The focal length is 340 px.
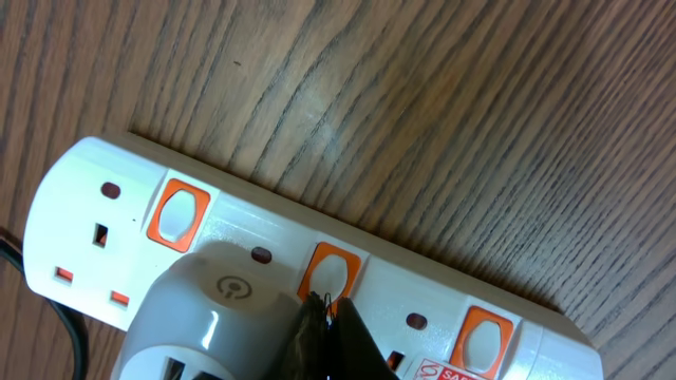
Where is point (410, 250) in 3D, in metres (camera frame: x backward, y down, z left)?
(-0.130, 0.024, -0.029)

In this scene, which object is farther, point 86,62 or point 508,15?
point 86,62

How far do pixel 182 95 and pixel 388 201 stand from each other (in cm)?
8.6

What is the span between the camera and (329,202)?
13.0 cm

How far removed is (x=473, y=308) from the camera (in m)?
0.110

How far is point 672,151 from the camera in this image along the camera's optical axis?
0.111 m

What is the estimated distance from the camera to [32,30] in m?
0.129

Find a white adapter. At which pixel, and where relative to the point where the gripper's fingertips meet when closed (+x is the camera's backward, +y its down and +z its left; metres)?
[212,318], offset (0.016, -0.005, 0.028)

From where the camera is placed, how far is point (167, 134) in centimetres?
13.1

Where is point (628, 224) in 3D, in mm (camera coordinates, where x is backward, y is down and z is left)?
(-118, 12, -103)

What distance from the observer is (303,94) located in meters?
0.121

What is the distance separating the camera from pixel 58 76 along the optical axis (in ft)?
0.435

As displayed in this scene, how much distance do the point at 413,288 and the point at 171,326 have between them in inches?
2.77

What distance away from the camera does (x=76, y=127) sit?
137 mm

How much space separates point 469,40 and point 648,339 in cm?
12.9

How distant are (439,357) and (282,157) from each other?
0.286ft
